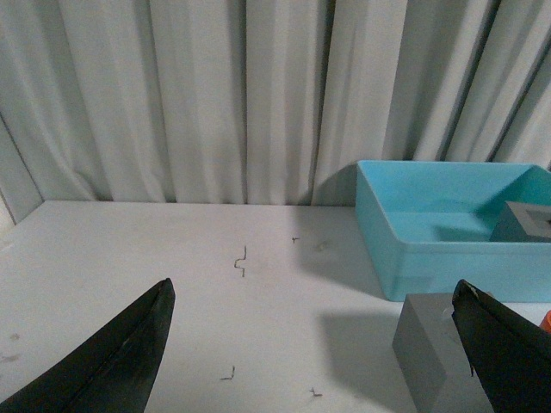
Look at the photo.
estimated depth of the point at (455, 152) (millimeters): 589
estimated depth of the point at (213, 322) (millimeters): 424
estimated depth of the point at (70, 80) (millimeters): 538
